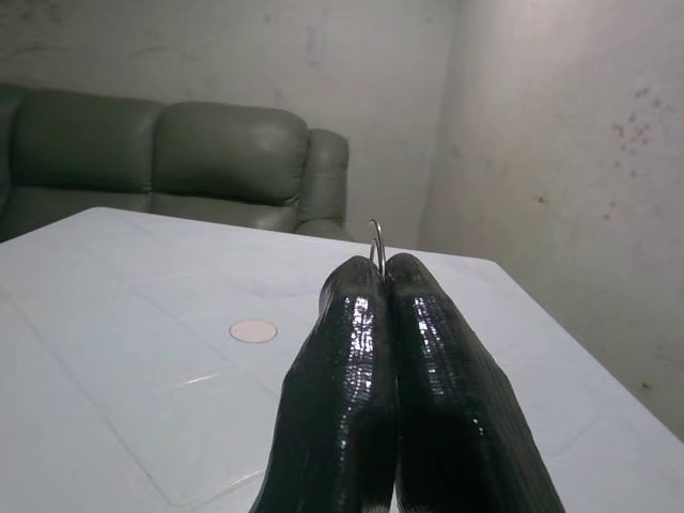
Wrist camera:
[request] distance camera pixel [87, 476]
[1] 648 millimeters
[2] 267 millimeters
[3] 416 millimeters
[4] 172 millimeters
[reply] 2
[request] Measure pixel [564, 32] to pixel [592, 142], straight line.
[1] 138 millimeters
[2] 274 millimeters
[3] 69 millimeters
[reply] 2
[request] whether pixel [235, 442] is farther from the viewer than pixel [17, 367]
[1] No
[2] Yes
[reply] 1
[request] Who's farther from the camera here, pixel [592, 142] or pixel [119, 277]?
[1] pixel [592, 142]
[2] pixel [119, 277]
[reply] 1
